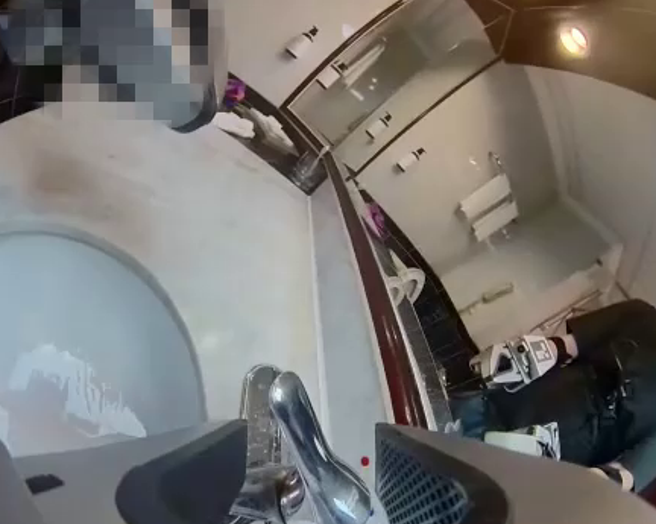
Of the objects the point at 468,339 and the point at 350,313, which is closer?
the point at 350,313

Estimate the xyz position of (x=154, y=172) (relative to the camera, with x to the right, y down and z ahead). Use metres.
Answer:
(-0.266, -0.152, 0.303)

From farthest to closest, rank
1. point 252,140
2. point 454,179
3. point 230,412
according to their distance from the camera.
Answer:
point 454,179, point 252,140, point 230,412

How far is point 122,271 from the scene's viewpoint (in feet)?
0.606

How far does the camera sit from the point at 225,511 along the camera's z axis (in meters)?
0.046

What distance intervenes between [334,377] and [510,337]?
1950 millimetres

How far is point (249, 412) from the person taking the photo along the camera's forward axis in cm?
19.0

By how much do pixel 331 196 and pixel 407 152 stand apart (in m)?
0.853

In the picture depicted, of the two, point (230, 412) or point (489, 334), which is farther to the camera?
point (489, 334)

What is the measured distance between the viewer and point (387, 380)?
227 millimetres

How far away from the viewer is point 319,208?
656 millimetres

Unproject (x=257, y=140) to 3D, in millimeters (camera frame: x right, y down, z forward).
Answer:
(-239, -435, 766)

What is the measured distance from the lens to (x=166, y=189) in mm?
304

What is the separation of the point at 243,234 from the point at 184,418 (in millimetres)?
297

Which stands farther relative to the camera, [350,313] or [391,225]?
[391,225]

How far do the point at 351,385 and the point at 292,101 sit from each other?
1.180m

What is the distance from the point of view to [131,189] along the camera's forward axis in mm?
251

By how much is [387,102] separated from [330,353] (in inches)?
50.33

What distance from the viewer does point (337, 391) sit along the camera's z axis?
26.9cm

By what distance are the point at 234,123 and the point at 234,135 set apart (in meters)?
0.042

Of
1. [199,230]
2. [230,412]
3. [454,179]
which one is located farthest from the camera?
[454,179]

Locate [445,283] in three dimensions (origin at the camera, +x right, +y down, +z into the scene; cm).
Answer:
(94.5, 14.6, 174.5)

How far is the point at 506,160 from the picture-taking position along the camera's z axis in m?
1.235
